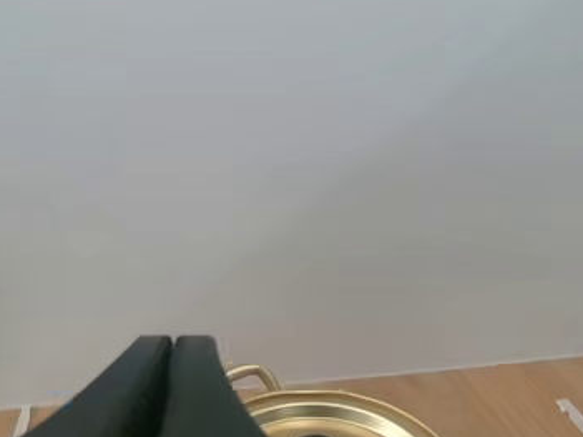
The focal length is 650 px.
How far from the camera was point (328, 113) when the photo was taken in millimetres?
495

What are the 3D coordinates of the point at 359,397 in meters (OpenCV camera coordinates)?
(0.044, 0.119, 0.434)

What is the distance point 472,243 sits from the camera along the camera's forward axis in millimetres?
556

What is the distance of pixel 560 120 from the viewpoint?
0.53 m

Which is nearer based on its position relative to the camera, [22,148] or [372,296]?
[22,148]

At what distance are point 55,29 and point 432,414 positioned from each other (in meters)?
0.42

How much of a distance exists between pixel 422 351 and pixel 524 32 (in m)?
0.28

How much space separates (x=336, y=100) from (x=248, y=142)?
0.242 feet

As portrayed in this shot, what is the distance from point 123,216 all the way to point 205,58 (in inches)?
5.43

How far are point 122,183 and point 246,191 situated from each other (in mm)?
97

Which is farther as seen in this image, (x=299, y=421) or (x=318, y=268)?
(x=318, y=268)

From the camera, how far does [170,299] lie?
53.1cm

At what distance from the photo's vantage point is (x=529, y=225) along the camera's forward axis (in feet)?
1.83

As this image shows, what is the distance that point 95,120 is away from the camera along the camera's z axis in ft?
1.53

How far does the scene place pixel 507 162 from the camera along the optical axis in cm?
53.4

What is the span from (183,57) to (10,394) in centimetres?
32.3

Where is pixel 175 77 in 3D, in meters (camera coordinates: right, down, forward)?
(-0.085, -0.103, 0.466)

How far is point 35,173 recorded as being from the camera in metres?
0.47

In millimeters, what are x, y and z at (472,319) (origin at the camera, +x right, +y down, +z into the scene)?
(158, 89, 585)

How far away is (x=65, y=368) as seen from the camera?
1.767ft
